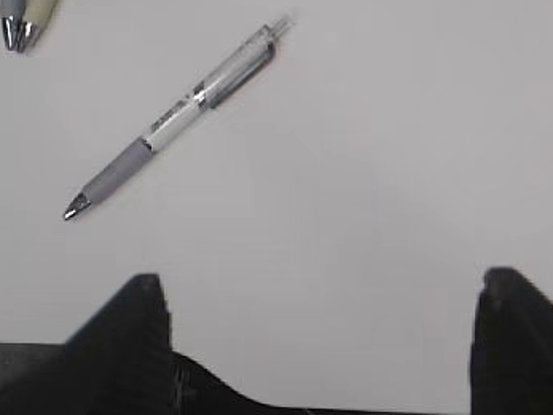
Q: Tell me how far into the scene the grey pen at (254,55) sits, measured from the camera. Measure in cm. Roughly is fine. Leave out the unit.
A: 39
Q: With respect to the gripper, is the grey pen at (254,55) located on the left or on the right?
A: left
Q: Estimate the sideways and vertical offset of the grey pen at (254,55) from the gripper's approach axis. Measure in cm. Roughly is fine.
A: 3 left, 5 down
